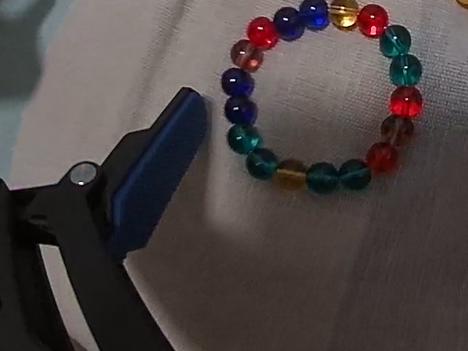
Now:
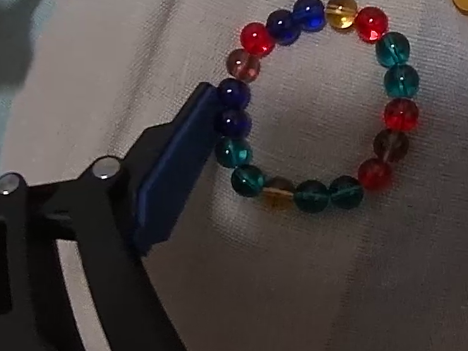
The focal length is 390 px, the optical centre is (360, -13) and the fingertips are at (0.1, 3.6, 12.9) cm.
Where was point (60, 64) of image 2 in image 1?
[74, 63]
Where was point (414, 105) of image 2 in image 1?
[418, 92]
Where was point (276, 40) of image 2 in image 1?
[280, 35]
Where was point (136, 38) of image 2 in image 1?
[150, 33]
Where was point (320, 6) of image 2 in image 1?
[324, 6]
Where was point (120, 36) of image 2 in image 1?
[135, 32]
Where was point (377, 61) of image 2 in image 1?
[381, 52]
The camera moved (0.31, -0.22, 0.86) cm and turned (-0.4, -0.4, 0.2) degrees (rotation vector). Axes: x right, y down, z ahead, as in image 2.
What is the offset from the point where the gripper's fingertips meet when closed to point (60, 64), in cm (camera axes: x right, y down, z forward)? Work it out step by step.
Same point in image 1: (74, 63)
Lens distortion: too large to triangulate
Depth ~ 11.5 cm
Right of the camera ~ -11.5 cm
Down from the camera ~ 3.0 cm
From the fingertips = (right, down, depth) - fingertips = (-11.5, 3.0, 11.5) - (0.1, 3.6, 12.9) = (-11.6, -0.6, -1.4) cm
Between the fingers? no
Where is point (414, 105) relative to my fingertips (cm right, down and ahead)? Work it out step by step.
Same point in image 1: (418, 92)
Lens distortion: small
With the camera's turn undone = (418, 92) rotated by (0.4, 0.4, -0.2) degrees = (421, 89)
Disparity in y = 89 - 105 = -16 px
Pixels from centre = 89 - (-13) = 102 px
Depth = (focal length * move down - pixels from centre * move ahead) / disparity = (390 * (-0.22) - 102 * 0.86) / (-16) = (-85.8 - 87.72) / (-16) = -173.52 / (-16) = 10.8 cm
Right of the camera = (x - centre x) * depth / focal length = (414 - 360) * 10.8 / 390 = 1.5 cm
Down from the camera = (y - centre y) * depth / focal length = (105 - (-13)) * 10.8 / 390 = 3.3 cm
From the fingertips = (right, down, depth) - fingertips = (1.5, 3.3, 10.8) - (0.1, 3.6, 12.9) = (1.4, -0.3, -2.1) cm
Between the fingers? yes
